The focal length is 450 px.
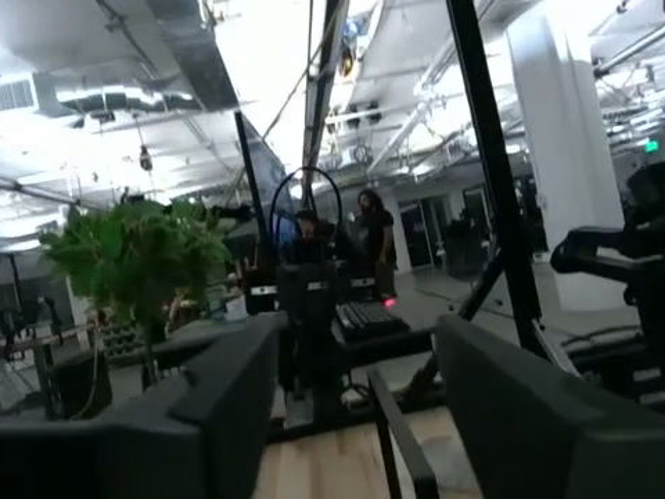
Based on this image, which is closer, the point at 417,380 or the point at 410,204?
the point at 417,380

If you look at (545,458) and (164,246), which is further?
(164,246)

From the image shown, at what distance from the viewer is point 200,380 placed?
0.229 ft

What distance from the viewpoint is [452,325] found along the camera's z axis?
98 millimetres

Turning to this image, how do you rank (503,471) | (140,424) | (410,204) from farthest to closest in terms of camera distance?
(410,204) → (503,471) → (140,424)

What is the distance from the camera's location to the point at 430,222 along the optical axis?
479.8 centimetres

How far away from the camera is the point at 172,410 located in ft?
0.197

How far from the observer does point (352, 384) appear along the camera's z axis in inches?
29.91

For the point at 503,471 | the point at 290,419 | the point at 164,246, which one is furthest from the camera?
the point at 290,419

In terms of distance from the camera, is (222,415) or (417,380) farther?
(417,380)

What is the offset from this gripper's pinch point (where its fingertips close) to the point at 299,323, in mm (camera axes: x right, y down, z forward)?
(-60, 101, 621)

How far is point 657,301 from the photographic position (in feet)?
2.530

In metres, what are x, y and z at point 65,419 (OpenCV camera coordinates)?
(-1.827, 1.163, 2.977)

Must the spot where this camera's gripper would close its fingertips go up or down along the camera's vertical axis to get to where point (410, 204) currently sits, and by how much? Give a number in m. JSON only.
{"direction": "up", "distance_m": 0.495}

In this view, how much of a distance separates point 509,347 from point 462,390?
1.3cm

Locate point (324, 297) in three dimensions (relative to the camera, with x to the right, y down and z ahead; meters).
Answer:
(-0.013, 0.077, 0.719)

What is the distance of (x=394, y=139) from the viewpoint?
15.402ft

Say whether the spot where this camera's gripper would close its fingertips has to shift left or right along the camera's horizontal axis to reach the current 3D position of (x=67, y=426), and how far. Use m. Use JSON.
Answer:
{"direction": "left", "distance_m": 0.027}

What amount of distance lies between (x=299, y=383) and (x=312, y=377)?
25 millimetres

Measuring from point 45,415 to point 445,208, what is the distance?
4012mm

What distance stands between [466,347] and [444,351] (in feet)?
0.038

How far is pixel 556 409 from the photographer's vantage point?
0.205ft

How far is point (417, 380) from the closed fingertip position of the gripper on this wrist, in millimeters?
610

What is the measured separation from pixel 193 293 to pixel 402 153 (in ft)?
14.273

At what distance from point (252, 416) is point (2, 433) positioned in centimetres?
4.8

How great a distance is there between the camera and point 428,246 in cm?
480.8

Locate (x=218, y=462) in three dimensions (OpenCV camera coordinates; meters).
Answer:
(-0.016, 0.029, 0.061)
